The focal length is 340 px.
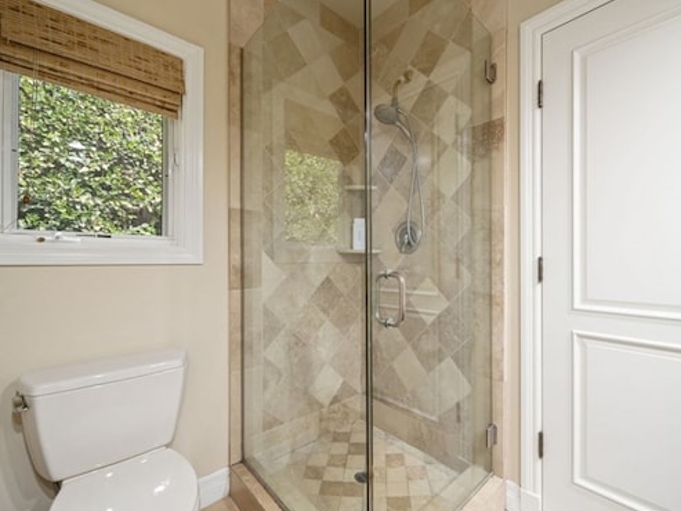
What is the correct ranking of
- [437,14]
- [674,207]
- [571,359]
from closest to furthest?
[674,207] → [571,359] → [437,14]

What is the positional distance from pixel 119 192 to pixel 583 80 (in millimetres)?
1958

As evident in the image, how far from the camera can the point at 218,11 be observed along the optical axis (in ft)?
5.65

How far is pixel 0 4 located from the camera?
4.11ft

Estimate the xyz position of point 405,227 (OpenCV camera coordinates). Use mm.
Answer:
(294, -124, 1450)

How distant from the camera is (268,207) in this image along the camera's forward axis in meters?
1.67

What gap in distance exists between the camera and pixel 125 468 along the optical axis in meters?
1.25

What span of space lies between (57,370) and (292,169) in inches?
46.4

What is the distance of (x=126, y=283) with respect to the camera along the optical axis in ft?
4.83

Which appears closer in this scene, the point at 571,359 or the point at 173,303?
the point at 571,359

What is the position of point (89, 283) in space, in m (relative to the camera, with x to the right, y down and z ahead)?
(-0.94, 0.11, 1.40)

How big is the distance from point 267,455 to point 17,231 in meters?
1.35

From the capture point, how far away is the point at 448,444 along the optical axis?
4.93 ft

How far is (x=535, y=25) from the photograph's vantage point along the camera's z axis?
4.53 ft

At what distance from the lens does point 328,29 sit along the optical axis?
164cm

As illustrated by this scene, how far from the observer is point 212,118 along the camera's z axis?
1704mm

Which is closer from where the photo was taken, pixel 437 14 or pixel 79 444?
pixel 79 444

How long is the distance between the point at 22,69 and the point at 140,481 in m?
1.45

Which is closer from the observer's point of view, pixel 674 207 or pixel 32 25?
pixel 674 207

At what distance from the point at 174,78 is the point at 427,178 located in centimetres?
121

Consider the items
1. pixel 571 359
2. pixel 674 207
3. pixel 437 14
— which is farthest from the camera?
pixel 437 14

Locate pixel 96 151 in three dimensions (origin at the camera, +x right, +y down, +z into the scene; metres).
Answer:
(-0.97, -0.42, 1.48)

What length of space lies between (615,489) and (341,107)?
193 centimetres
